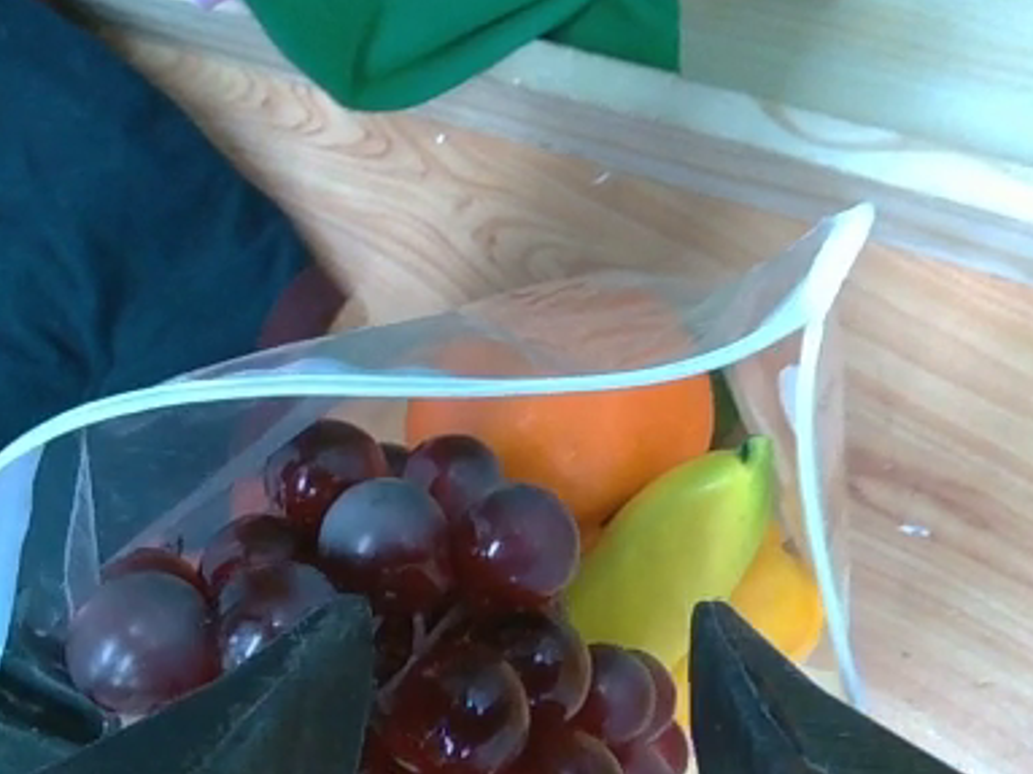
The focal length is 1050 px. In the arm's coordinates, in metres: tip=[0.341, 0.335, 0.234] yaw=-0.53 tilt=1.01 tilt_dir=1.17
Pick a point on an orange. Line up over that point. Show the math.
Orange: at (594, 446)
Going straight down, the gripper lands at: (563, 629)
Error right in the picture ≈ -0.004 m
Error up in the picture ≈ 0.039 m
Picture right, in the arm's axes = (cos(yaw), sin(yaw)) = (cos(-0.53), sin(-0.53)) = (0.863, -0.506)
Picture up, in the arm's axes = (-sin(yaw), cos(yaw)) = (0.506, 0.863)
Move = error right * picture right + error up * picture up = -0.004 * (0.863, -0.506) + 0.039 * (0.506, 0.863) = (0.016, 0.036) m
New position = tip + move = (0.341, 0.335) + (0.016, 0.036) = (0.357, 0.371) m
Distance to move = sqrt(0.016^2 + 0.036^2) = 0.039 m
Lined up already (within 0.02 m)? 0.039 >= 0.02, so no
